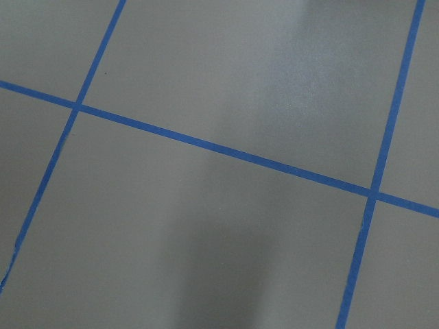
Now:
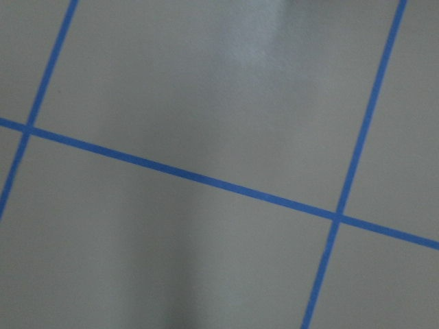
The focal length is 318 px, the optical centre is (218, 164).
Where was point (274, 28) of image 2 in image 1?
out of view
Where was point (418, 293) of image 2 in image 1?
[412, 237]
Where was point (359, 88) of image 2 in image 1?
[344, 33]
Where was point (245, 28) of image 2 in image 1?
out of view
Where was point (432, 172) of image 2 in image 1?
[423, 111]
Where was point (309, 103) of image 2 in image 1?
[294, 46]
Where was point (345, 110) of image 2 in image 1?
[330, 52]
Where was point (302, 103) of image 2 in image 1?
[288, 46]
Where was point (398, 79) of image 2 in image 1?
[384, 24]
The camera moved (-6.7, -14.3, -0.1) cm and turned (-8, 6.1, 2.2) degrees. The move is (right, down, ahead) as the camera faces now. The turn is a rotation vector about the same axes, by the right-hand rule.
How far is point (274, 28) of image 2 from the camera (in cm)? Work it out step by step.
In image 1: out of view, so can't triangulate
Estimated depth ≈ 41.8 cm
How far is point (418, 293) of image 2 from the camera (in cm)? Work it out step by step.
In image 1: (412, 237)
Lens distortion: small
With the camera's turn undone = (412, 237) rotated by (8, -6.1, -2.2) degrees = (367, 182)
Shift in y = 182 − 293 = -111 px
Pixels from centre = 182 − 164 = 18 px
Depth = (focal length × move down − pixels from centre × move ahead) ÷ shift = (318 × (-14.3) − 18 × (-0.1)) ÷ (-111) = (-4547.4 − (-1.8)) ÷ (-111) = -4545.6 ÷ (-111) = 41.0 cm
